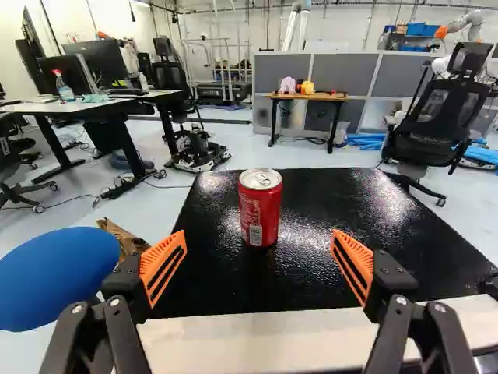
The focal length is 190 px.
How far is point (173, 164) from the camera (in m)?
2.329
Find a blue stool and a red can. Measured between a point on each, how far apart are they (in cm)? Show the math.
Blue stool: pixel (59, 269), depth: about 45.8 cm
Red can: pixel (260, 185), depth: about 22.7 cm
Gap across the image: about 54.2 cm
Depth gap = 45.8 - 22.7 = 23.1 cm
Distance = sqrt(gap across the image^2 + depth gap^2) = sqrt(54.2^2 + 23.1^2) = 58.9 cm
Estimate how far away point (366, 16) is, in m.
5.406
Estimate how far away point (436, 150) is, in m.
1.440
